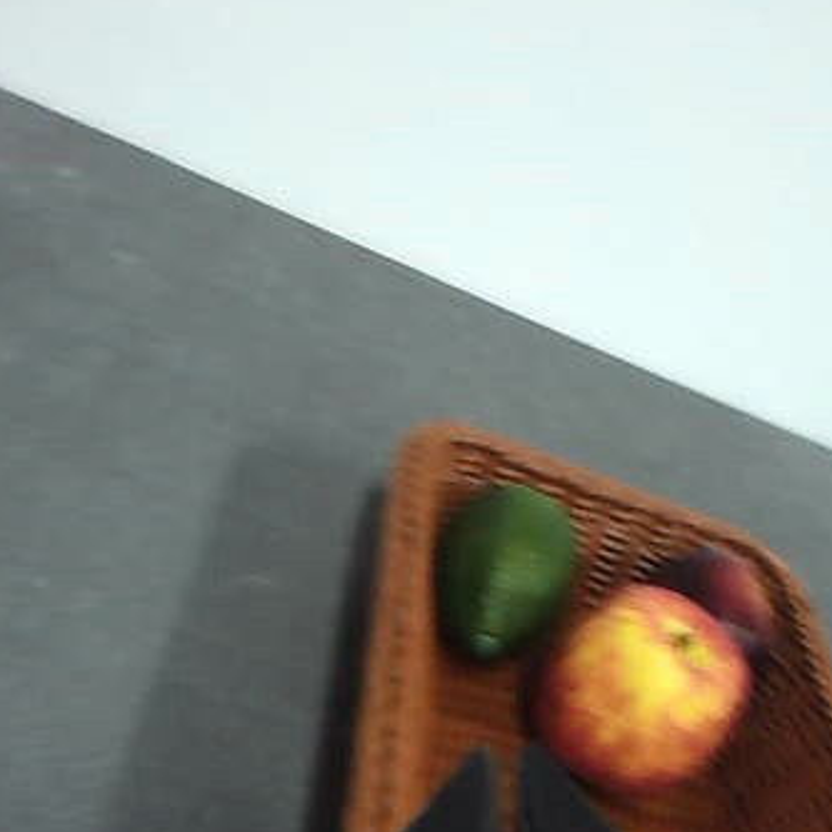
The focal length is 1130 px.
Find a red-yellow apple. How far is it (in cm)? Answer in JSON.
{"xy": [643, 693], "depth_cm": 38.3}
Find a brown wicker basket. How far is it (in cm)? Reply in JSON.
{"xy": [785, 825], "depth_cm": 42.0}
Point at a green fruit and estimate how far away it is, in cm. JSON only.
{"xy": [503, 570], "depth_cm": 42.1}
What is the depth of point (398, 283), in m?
0.73
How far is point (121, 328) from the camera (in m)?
0.54
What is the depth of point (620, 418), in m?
0.72
